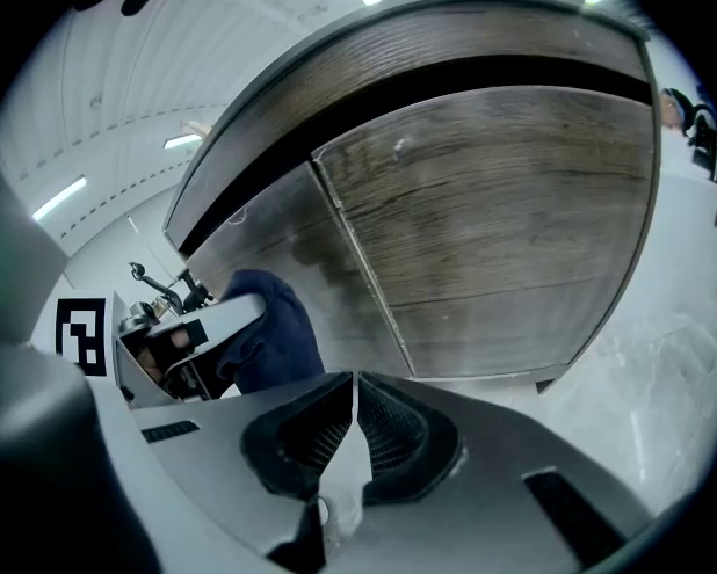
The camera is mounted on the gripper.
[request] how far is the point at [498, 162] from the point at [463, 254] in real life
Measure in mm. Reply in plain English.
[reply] The estimated distance from the point at [498, 162] to the point at [463, 254] is 89 mm.
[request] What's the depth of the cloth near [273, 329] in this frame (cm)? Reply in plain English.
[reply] The cloth near [273, 329] lies at roughly 16.1 cm from the camera.
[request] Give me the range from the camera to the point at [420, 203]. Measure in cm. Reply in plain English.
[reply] The camera is separated from the point at [420, 203] by 14.0 cm.
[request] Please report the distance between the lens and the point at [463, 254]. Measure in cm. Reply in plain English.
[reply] From the lens, the point at [463, 254] is about 16.0 cm away.
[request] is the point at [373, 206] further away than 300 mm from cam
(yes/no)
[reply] No.
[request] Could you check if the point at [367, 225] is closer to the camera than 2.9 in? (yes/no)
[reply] No.
